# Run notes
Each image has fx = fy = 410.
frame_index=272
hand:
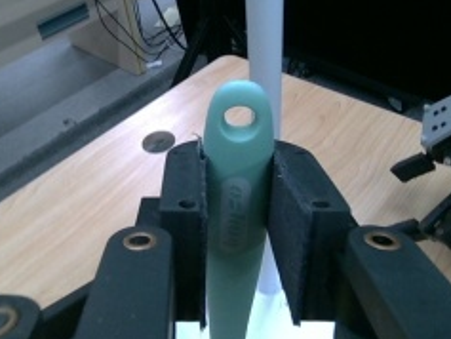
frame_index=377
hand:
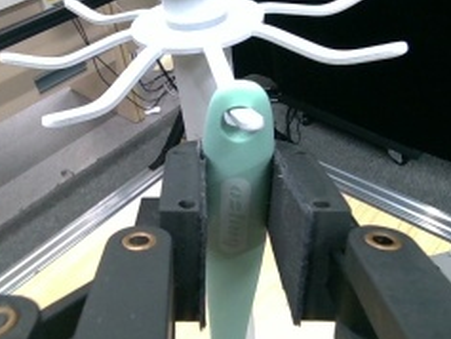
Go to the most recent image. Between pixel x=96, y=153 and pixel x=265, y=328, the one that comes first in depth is pixel x=265, y=328.
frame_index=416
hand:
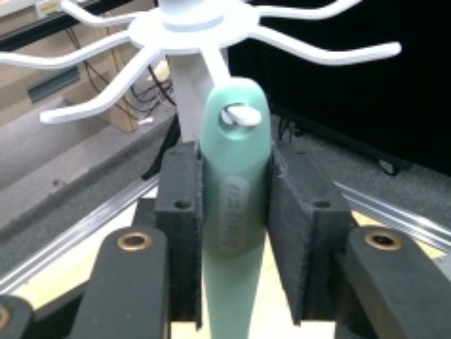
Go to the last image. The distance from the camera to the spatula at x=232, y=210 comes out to 11 centimetres.
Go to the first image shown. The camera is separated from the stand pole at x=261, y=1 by 20 centimetres.
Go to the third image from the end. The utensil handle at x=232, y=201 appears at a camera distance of 11 centimetres.
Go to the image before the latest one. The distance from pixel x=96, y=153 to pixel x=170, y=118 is 37 centimetres.
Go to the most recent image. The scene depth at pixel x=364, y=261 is 7 centimetres.
